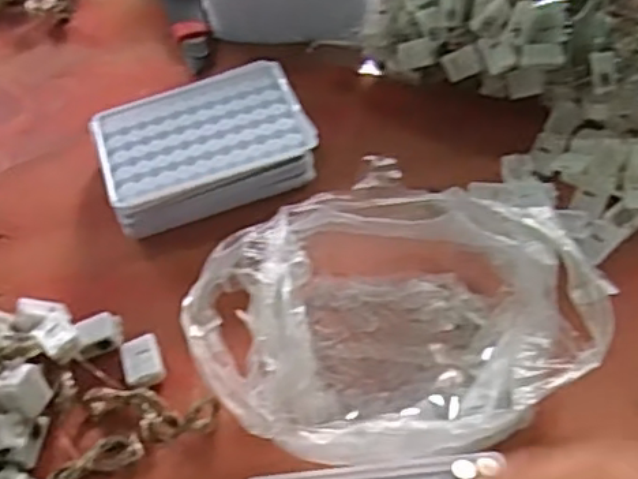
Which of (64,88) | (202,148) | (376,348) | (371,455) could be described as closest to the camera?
(371,455)

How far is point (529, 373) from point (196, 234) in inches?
9.17

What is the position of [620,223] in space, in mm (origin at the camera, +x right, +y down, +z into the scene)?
(191, -10, 496)

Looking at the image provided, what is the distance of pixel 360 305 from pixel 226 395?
11.2 centimetres

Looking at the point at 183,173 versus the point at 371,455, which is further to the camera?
the point at 183,173

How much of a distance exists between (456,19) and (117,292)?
283 millimetres

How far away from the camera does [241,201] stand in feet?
1.694

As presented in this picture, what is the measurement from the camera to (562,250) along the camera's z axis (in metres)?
0.421

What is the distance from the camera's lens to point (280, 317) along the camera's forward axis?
0.408 metres

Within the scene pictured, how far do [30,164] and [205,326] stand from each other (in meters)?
0.225

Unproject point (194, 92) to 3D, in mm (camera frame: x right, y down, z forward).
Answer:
(-85, -100, 540)

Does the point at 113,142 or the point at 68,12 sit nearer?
the point at 113,142

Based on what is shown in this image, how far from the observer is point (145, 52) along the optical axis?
2.110 feet

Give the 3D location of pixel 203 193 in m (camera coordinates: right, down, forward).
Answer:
(-0.072, -0.029, 0.494)

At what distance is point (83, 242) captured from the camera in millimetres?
522

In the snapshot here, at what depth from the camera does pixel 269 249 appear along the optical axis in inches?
16.96

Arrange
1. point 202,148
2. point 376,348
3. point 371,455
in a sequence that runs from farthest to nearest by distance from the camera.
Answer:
1. point 202,148
2. point 376,348
3. point 371,455

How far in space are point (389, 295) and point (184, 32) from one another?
0.975 feet

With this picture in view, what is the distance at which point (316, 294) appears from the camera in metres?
0.480

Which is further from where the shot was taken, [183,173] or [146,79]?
[146,79]

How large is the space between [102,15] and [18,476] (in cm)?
40.9

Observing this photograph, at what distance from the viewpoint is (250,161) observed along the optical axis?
1.620 ft

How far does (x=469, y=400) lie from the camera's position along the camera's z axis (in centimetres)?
41.7
